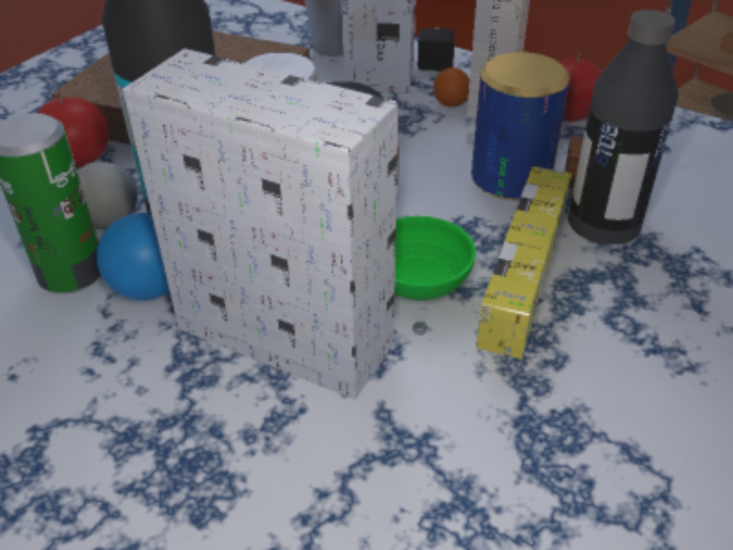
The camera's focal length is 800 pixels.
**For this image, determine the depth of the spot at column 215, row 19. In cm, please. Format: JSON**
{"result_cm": 101.8}

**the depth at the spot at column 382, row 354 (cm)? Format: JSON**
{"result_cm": 56.7}

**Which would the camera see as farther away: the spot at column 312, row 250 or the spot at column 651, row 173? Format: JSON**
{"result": "spot at column 651, row 173"}

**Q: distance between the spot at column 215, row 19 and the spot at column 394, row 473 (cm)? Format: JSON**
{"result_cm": 71.6}

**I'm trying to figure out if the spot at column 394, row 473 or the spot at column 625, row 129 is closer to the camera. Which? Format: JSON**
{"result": "spot at column 394, row 473"}

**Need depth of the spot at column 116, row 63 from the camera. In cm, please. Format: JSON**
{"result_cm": 57.6}

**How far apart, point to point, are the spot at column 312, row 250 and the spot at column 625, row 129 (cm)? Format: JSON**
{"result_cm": 27.6}

